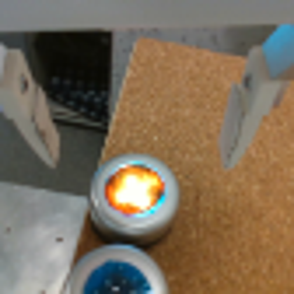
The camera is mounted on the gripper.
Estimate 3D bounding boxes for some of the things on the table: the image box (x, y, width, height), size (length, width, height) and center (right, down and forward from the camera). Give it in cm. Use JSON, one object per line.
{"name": "silver round container", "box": [91, 154, 87, 91], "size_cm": [6.4, 6.3, 4.0], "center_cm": [-1.0, 4.3, 28.3]}

